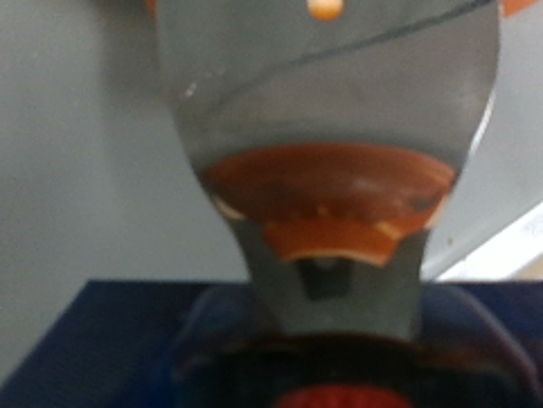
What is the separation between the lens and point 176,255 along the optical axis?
0.469 ft

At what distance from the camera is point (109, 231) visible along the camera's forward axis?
144 millimetres

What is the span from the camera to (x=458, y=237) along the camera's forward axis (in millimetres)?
145

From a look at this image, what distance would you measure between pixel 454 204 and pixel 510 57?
3.5 cm

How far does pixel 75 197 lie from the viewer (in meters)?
0.14

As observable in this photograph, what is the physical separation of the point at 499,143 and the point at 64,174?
0.09 meters

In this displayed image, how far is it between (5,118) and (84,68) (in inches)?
0.77

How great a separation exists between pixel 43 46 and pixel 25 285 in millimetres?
51

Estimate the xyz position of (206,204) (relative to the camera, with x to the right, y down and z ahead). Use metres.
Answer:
(-0.014, 0.000, 0.145)

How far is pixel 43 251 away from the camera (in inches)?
5.61

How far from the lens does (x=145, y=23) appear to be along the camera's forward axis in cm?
15.1

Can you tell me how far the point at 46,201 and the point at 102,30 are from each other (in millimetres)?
39

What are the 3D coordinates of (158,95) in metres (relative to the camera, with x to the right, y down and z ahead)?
(-0.024, -0.023, 0.148)

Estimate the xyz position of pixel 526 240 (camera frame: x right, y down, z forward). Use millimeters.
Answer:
(54, 8, 148)

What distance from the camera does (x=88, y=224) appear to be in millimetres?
144

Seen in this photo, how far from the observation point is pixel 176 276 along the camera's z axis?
0.14m

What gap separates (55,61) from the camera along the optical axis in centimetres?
14.9

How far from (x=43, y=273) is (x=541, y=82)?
113 mm
